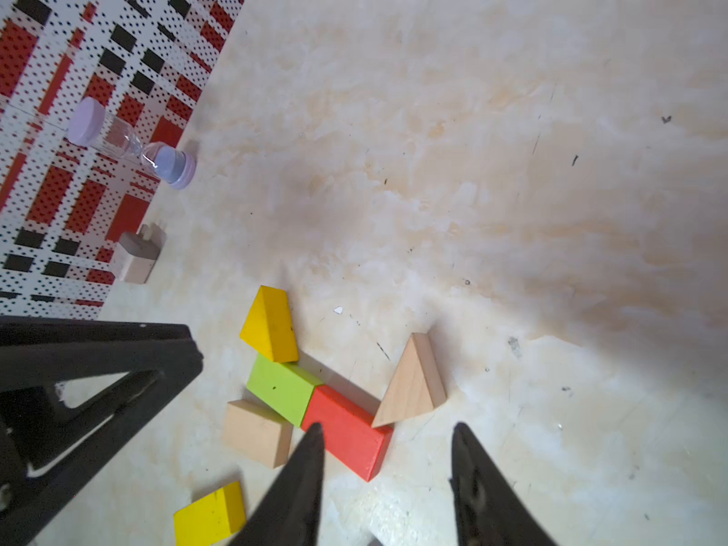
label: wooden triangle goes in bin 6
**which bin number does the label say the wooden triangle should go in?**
the label says it goes in bin 6.

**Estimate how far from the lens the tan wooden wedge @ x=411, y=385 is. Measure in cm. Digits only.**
17.2

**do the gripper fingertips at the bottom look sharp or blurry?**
a bit blurry

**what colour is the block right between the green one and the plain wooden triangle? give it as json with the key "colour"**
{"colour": "red"}

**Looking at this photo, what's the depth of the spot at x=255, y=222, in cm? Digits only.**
30.5

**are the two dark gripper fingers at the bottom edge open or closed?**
open, with a gap

